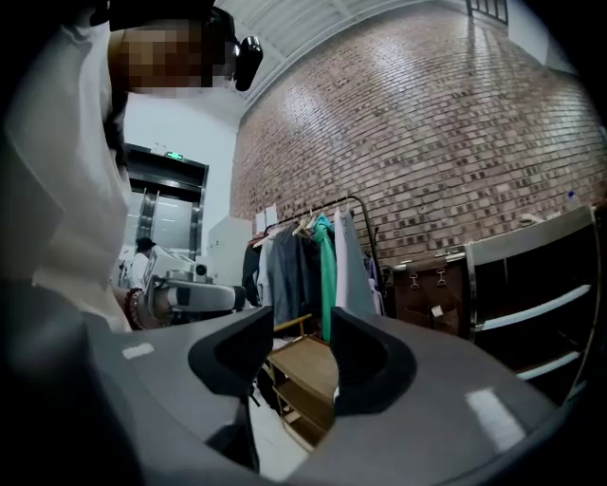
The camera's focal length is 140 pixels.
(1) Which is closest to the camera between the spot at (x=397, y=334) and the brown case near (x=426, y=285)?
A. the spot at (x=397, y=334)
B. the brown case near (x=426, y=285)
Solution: A
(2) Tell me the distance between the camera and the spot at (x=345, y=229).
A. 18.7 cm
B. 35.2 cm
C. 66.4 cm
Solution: C
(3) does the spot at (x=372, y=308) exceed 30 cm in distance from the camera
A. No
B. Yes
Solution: B
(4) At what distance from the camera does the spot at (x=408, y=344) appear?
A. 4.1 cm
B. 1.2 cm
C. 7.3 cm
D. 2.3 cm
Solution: A
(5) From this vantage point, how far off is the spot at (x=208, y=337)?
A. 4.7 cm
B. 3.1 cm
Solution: A
